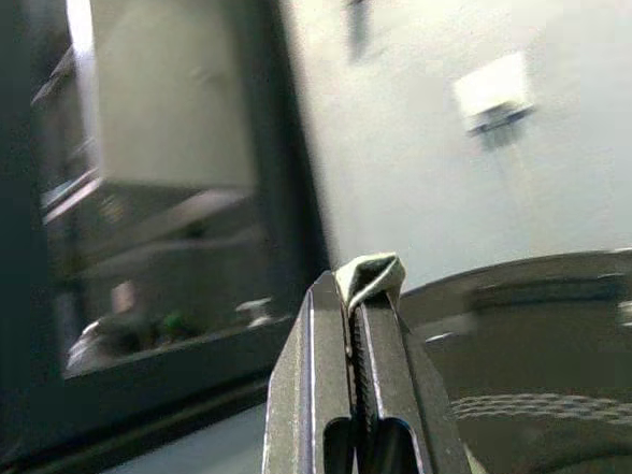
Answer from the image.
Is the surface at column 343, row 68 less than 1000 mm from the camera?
Yes.
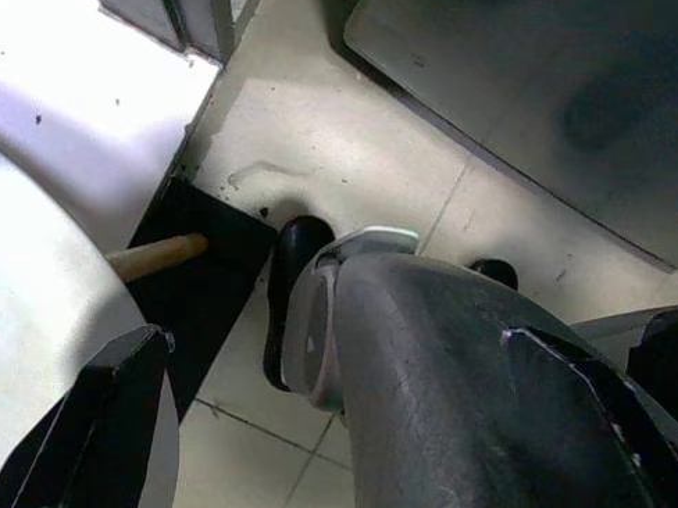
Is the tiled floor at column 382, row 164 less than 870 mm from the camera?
Yes.
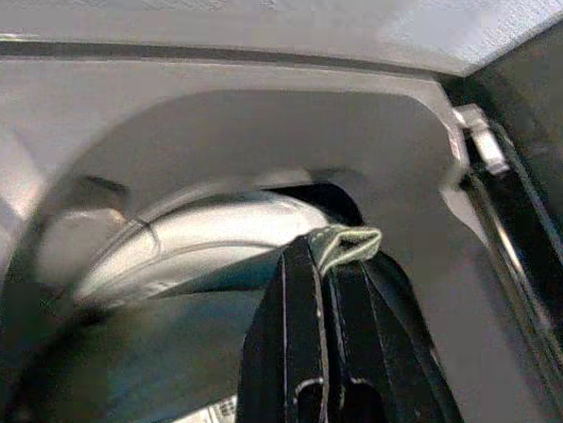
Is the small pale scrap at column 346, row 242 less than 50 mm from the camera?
No.
